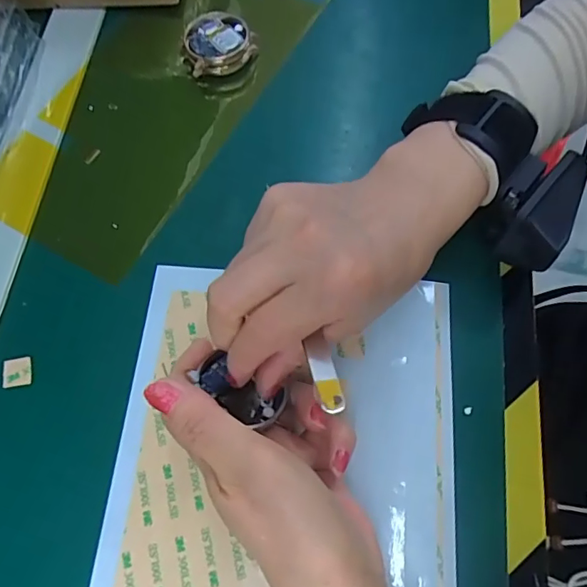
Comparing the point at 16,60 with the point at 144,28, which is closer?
the point at 16,60

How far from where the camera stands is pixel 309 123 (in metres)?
0.333

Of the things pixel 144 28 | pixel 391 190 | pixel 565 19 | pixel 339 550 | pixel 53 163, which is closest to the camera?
pixel 339 550

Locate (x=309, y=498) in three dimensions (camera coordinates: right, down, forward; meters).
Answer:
(0.006, 0.074, 0.185)

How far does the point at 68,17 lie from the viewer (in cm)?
38.0

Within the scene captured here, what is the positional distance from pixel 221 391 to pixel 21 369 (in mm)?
124

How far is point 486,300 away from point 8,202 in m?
0.295

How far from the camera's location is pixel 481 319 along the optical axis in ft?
0.925

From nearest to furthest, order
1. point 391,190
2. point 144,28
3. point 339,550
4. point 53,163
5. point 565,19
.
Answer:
point 339,550 < point 391,190 < point 565,19 < point 53,163 < point 144,28

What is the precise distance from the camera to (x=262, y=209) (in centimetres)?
22.2

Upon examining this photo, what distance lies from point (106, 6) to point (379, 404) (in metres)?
0.341

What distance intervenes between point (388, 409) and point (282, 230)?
0.118m

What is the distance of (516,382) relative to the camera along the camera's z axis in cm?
27.0

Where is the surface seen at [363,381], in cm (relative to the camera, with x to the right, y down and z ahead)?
(3.7, 4.7, 27.1)

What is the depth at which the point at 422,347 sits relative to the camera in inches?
10.84

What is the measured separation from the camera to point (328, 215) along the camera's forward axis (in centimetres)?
21.3

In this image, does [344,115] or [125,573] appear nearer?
[125,573]

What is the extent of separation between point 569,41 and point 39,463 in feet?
1.184

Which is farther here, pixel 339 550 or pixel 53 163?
pixel 53 163

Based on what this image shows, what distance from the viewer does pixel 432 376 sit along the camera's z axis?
10.61 inches

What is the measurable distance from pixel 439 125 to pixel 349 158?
0.078 m

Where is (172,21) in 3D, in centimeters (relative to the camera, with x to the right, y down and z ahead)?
(-9.2, -20.7, 39.1)

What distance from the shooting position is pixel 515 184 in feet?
0.854
